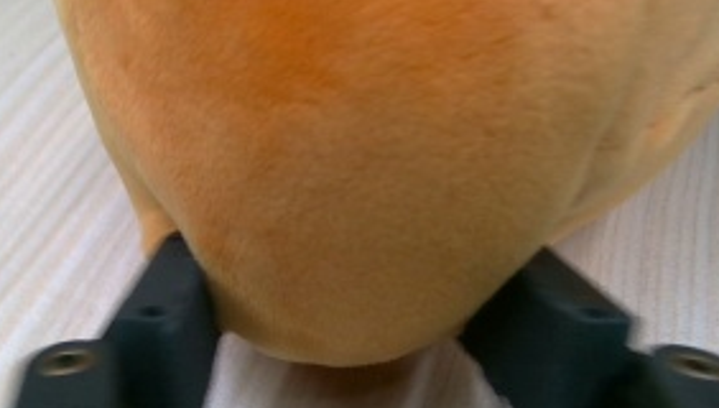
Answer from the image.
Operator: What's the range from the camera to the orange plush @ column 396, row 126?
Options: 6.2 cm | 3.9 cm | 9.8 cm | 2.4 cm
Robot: 6.2 cm
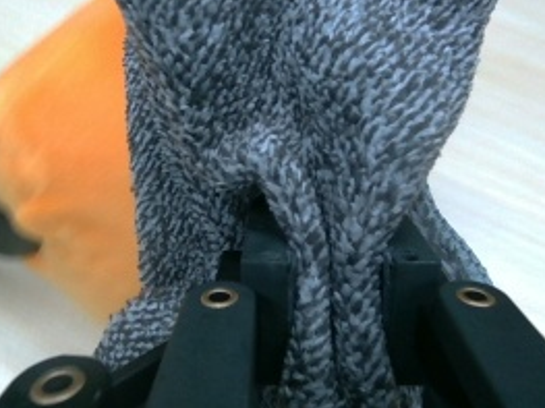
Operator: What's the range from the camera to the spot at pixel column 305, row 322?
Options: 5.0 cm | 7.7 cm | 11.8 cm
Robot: 7.7 cm
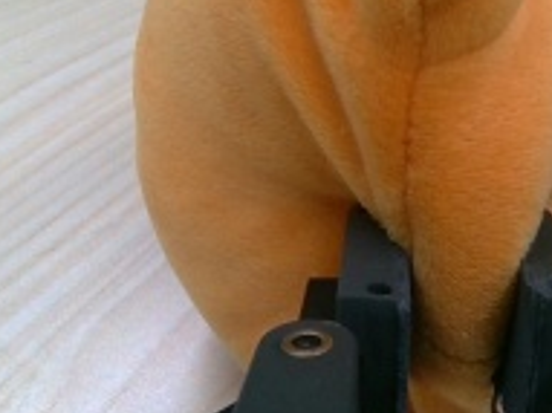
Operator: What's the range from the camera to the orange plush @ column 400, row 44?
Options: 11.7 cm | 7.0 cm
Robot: 7.0 cm
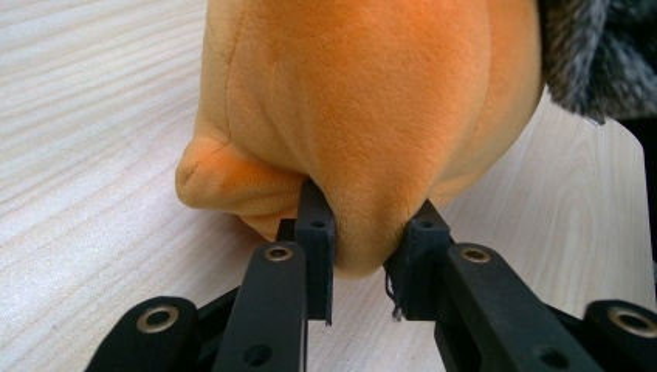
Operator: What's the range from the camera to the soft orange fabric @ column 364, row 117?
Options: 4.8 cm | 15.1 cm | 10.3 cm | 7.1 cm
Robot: 7.1 cm
